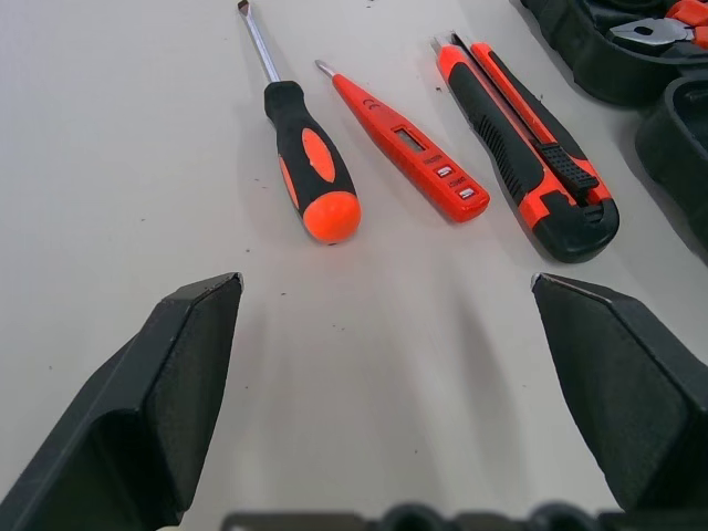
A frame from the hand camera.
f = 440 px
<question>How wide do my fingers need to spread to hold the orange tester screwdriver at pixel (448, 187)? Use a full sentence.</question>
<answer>Edge to edge, the orange tester screwdriver at pixel (448, 187) spans 1.8 cm.</answer>
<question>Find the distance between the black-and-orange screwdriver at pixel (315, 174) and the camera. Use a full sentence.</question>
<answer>The distance between the lens and the black-and-orange screwdriver at pixel (315, 174) is 16.0 cm.</answer>
